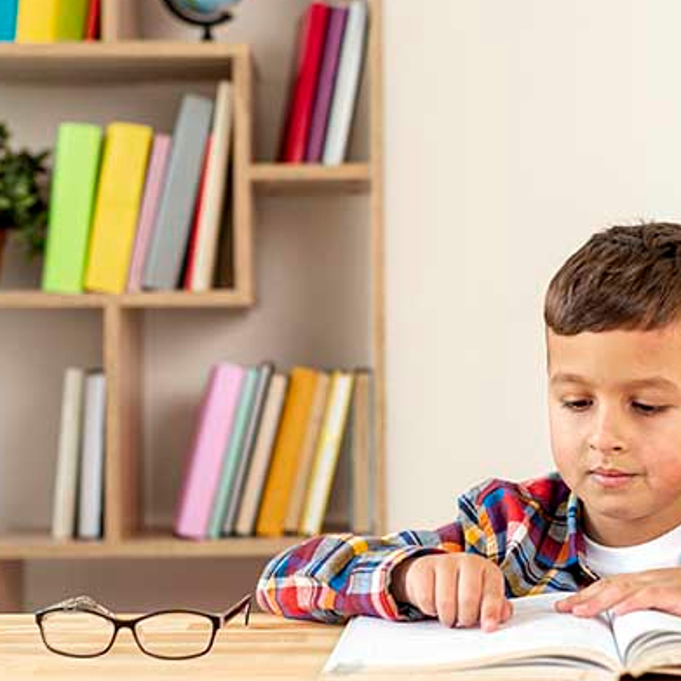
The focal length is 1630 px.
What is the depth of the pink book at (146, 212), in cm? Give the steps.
Opposite edges: (163, 133), (134, 292)
Physical span ~ 25.4 cm
Span in pixels = sqrt((163 - 134)**2 + (292 - 133)**2) = 162 px
Distance from the camera = focal length * physical span / span in pixels = 1630 * 25.4 / 162 = 255.6 cm
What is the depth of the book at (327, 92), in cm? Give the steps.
Opposite edges: (339, 5), (312, 162)
Physical span ~ 25.3 cm
Span in pixels = sqrt((339 - 312)**2 + (162 - 5)**2) = 159 px
Distance from the camera = focal length * physical span / span in pixels = 1630 * 25.3 / 159 = 259.4 cm
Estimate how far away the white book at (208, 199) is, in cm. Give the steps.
Opposite edges: (227, 81), (197, 291)
Physical span ~ 33.4 cm
Span in pixels = sqrt((227 - 197)**2 + (291 - 81)**2) = 212 px
Distance from the camera = focal length * physical span / span in pixels = 1630 * 33.4 / 212 = 256.8 cm
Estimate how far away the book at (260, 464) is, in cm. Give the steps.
Opposite edges: (279, 372), (242, 537)
Physical span ~ 26.6 cm
Span in pixels = sqrt((279 - 242)**2 + (537 - 372)**2) = 169 px
Distance from the camera = focal length * physical span / span in pixels = 1630 * 26.6 / 169 = 256.6 cm
